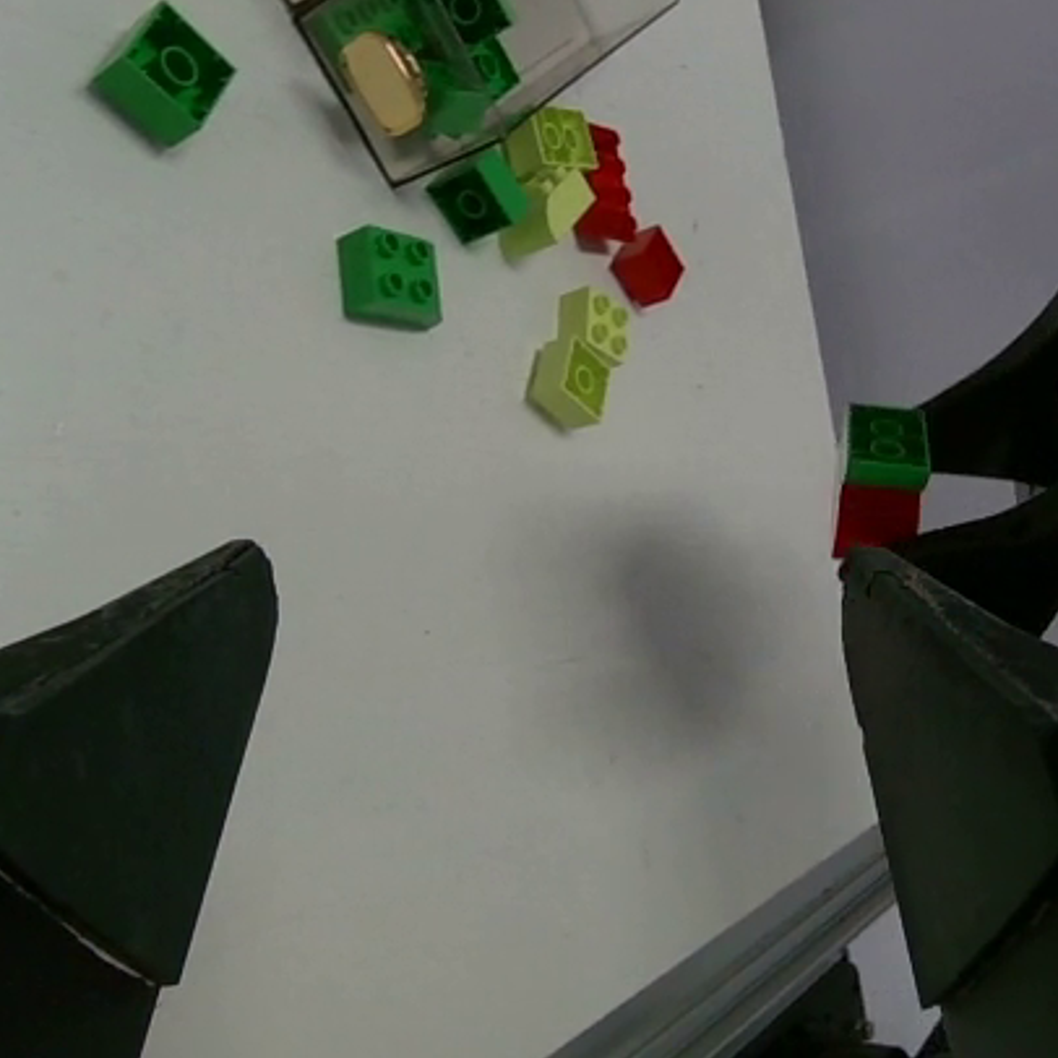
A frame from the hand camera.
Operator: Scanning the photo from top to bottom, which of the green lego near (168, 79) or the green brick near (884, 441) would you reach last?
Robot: The green brick.
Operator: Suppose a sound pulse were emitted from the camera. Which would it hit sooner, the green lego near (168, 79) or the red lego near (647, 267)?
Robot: The green lego.
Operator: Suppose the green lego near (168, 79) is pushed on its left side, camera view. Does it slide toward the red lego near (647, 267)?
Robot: Yes.
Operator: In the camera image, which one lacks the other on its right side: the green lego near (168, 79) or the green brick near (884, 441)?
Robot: The green brick.
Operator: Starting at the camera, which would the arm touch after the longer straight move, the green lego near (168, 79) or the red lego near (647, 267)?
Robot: The red lego.
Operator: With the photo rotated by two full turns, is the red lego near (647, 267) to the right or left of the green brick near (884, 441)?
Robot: Left.
